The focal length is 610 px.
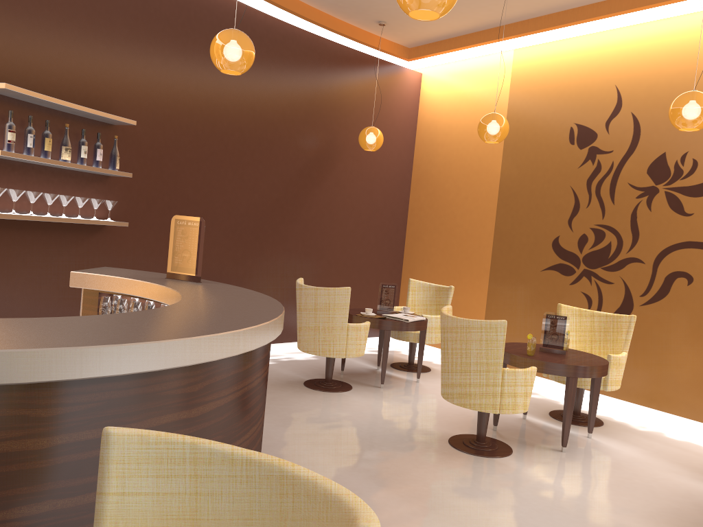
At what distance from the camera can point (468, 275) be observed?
7.67m

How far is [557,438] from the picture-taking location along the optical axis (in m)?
4.96

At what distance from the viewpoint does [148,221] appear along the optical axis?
5.75 meters

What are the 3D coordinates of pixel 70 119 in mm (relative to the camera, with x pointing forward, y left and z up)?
(4893, 2259, 1156)

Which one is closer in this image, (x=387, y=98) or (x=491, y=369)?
(x=491, y=369)

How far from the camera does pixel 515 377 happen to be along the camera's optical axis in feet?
13.9

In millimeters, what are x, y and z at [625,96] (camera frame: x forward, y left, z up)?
(6198, -2792, 1702)

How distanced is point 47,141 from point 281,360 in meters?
3.40

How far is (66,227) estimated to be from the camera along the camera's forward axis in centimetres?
498

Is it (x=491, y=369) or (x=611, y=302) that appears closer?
(x=491, y=369)

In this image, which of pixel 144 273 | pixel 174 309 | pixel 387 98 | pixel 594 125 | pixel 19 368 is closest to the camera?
pixel 19 368

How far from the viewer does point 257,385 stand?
2.70m

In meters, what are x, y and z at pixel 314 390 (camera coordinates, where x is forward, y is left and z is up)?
(5.73, 0.35, -1.19)

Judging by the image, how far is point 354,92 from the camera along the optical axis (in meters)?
7.72

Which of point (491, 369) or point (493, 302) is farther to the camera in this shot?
point (493, 302)

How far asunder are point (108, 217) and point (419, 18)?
348cm

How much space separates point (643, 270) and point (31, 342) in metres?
5.66

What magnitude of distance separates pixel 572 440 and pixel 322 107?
467 centimetres

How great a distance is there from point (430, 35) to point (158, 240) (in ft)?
13.6

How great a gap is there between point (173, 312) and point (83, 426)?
0.78 m

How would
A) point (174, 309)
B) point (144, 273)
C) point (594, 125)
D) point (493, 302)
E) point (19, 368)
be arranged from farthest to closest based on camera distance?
point (493, 302), point (594, 125), point (144, 273), point (174, 309), point (19, 368)

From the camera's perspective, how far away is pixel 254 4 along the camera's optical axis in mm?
6636

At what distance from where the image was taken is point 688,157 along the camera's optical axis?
5708 mm
